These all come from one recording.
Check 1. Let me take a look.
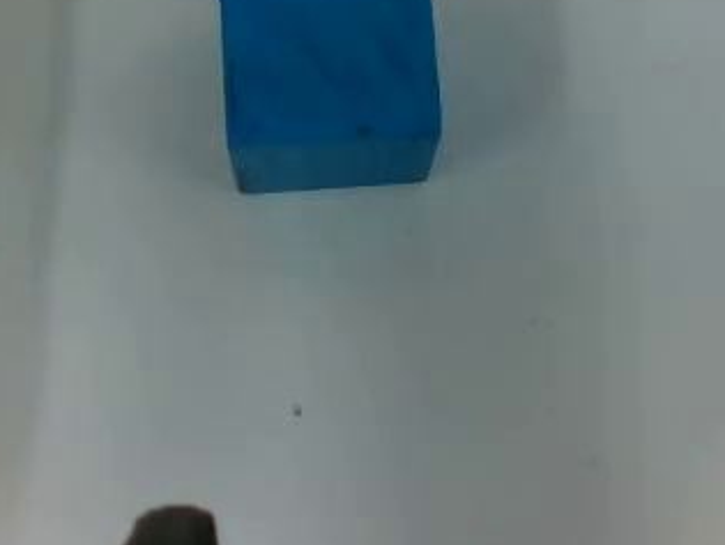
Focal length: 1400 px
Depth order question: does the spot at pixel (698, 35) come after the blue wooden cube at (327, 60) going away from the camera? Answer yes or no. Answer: yes
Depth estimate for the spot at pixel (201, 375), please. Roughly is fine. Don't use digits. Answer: thirty-six centimetres
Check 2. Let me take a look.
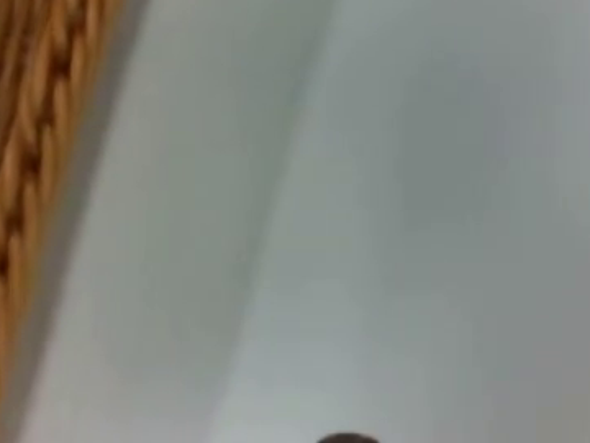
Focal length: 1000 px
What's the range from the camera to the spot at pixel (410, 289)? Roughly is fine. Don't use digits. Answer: twenty-eight centimetres
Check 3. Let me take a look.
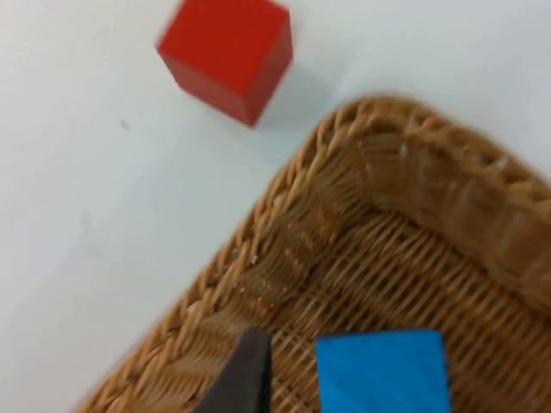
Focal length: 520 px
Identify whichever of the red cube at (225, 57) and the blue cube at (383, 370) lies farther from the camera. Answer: the red cube
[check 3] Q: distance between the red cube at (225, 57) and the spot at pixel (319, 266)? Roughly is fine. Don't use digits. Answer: eleven centimetres
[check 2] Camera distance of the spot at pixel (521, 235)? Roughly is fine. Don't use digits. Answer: twenty-nine centimetres
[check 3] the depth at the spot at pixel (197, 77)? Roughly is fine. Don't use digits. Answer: twenty-six centimetres
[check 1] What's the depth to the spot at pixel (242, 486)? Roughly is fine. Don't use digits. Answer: thirty-five centimetres
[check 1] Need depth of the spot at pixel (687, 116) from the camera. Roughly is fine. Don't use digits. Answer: thirty-seven centimetres
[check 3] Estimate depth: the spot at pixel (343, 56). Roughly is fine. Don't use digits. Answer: twenty-nine centimetres
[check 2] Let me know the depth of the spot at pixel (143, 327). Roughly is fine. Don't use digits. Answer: twenty-eight centimetres
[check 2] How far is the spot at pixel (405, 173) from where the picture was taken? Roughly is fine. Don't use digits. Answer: twenty-nine centimetres
